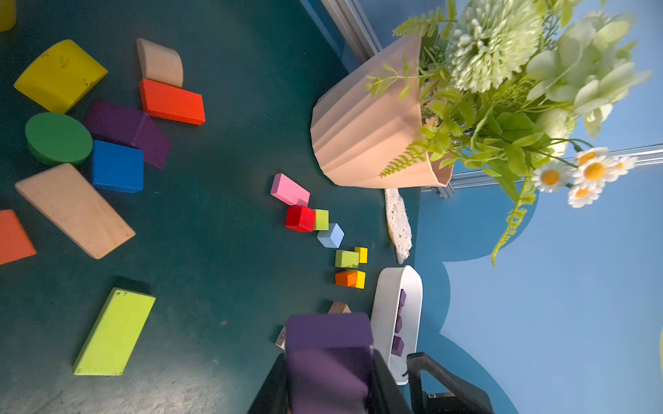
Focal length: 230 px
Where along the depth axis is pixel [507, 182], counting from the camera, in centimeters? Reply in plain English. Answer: The depth is 22.7 cm.
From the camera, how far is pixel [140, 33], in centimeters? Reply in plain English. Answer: 20.9 cm from the camera.
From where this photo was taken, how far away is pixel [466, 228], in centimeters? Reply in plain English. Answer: The camera is 73.8 cm from pixel [466, 228].
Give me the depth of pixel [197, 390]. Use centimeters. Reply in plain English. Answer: About 24.6 cm.
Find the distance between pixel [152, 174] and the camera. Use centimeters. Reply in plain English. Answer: About 21.6 cm from the camera.
